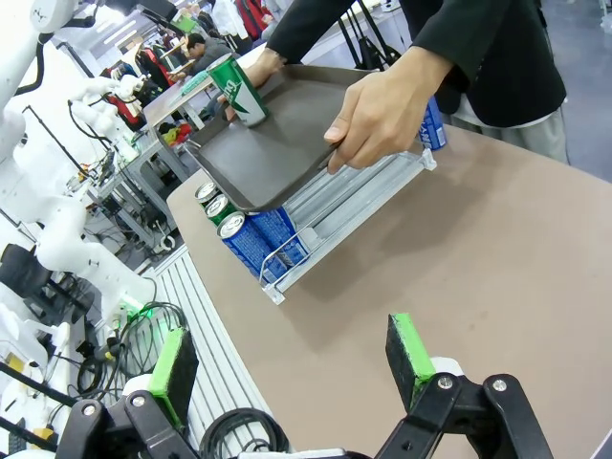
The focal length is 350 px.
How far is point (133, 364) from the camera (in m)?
0.826
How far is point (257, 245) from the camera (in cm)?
51.6
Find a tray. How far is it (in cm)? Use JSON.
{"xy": [276, 125], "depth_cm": 59.3}
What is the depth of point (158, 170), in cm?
300.9
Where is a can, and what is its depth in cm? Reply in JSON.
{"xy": [237, 88], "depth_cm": 57.5}
